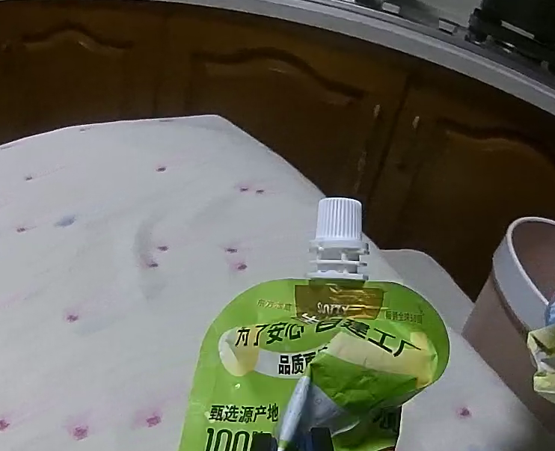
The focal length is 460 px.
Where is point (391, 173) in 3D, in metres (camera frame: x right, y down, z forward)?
(0.209, -0.101, 0.841)

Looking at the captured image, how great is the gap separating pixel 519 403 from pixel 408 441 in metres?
0.093

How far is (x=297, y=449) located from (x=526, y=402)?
329 mm

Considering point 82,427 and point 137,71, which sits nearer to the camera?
point 82,427

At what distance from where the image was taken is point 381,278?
1.061 ft

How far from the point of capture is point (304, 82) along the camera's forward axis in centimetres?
79.8

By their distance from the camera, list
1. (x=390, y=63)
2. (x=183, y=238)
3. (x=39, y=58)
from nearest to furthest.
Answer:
1. (x=183, y=238)
2. (x=390, y=63)
3. (x=39, y=58)

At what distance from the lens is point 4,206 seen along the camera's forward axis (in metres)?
0.326

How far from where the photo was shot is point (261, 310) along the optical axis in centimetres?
13.7

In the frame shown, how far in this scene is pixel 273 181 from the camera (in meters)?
0.400

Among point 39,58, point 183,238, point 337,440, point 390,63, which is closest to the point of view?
point 337,440

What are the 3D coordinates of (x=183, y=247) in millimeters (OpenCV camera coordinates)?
(-65, 14, 319)

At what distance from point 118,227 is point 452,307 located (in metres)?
0.514

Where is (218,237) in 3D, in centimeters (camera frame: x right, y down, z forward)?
(-4.2, 0.8, 33.1)

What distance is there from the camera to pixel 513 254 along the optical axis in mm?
354

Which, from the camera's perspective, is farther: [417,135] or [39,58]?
[39,58]

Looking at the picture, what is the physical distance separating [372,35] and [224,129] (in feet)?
1.221

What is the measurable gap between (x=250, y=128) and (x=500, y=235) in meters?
0.518

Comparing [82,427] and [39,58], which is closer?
[82,427]

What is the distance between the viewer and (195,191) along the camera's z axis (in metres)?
0.372

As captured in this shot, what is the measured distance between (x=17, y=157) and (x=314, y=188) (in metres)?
0.282

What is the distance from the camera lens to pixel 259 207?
1.198 feet

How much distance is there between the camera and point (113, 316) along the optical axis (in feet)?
0.835
